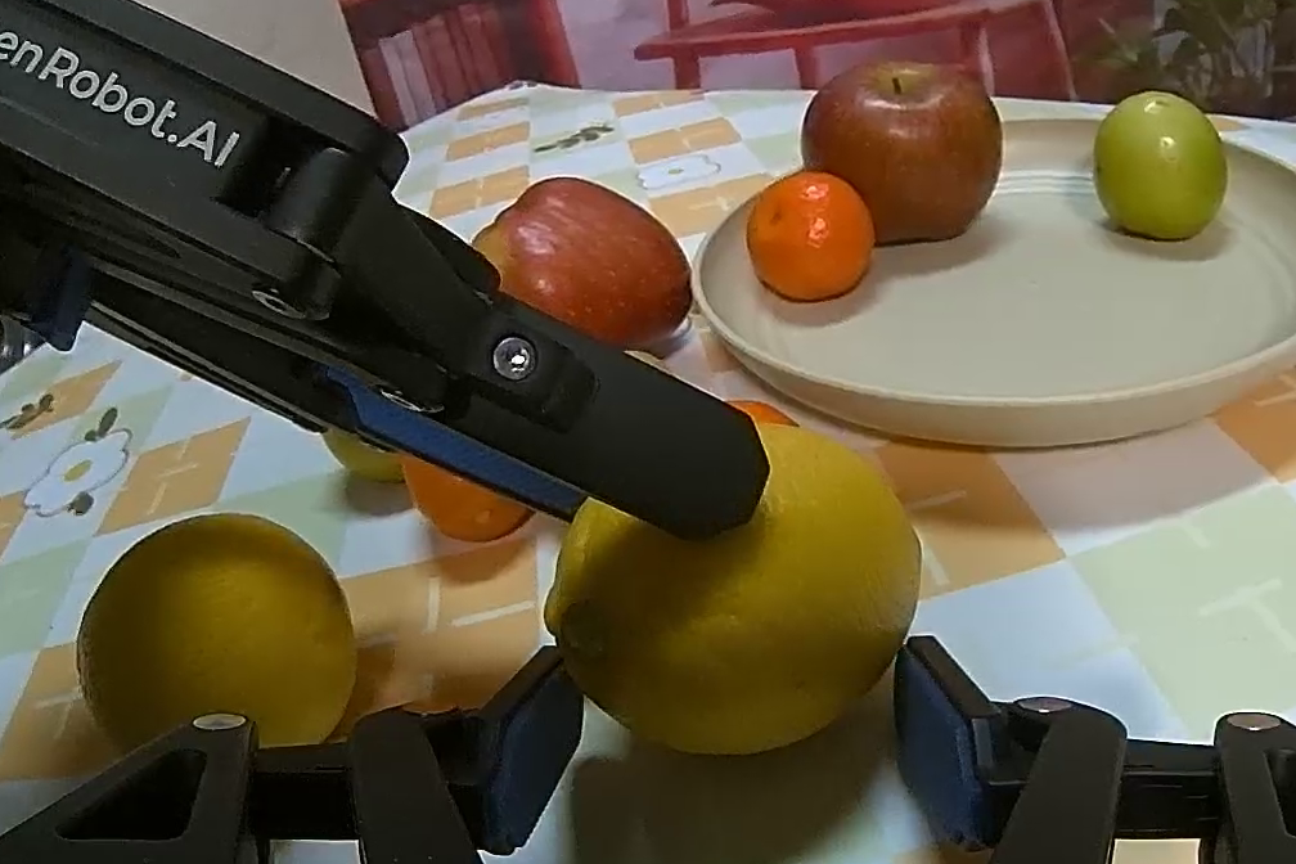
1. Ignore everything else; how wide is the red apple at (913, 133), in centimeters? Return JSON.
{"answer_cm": 6}
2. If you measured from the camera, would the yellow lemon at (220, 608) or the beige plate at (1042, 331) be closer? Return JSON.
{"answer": "yellow lemon"}
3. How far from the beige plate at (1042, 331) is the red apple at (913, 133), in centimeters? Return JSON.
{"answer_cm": 8}
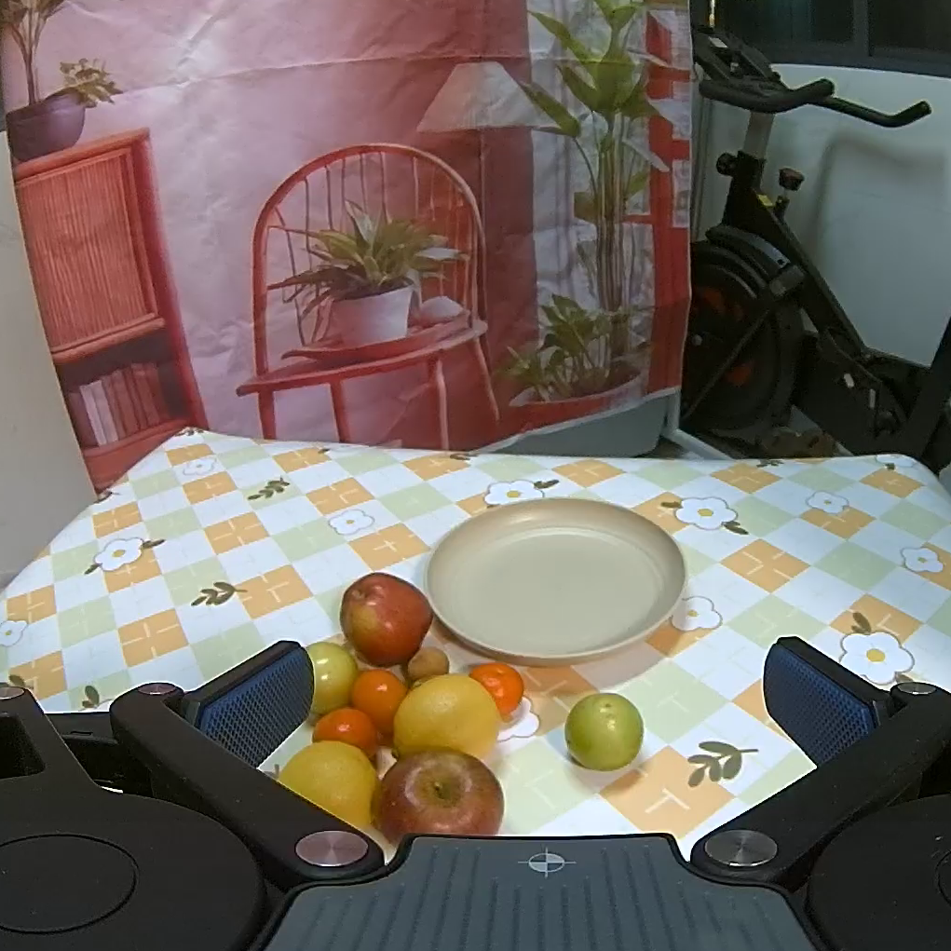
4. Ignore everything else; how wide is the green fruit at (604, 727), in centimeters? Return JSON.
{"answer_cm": 4}
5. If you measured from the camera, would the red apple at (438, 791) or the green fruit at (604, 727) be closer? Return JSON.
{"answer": "red apple"}
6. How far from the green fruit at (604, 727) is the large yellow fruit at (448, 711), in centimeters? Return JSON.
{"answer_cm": 9}
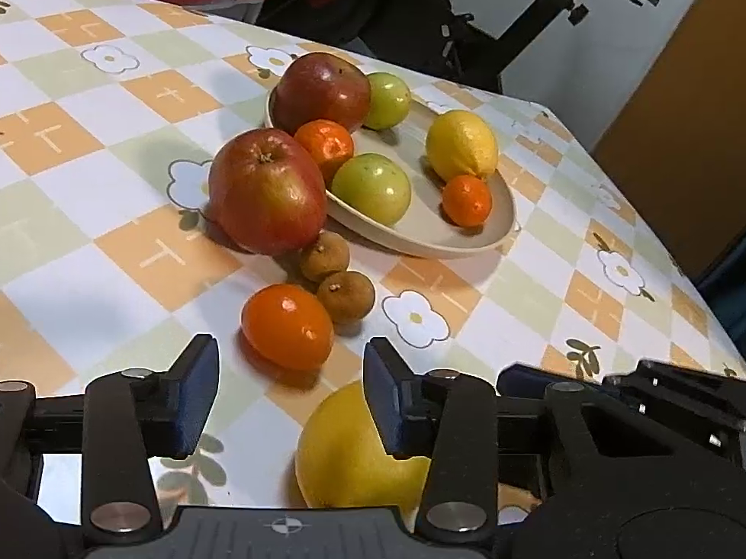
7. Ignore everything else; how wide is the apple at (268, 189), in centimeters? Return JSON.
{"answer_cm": 6}
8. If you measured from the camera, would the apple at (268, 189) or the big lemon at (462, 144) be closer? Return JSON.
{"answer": "apple"}
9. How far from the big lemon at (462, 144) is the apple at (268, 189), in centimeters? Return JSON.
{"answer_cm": 19}
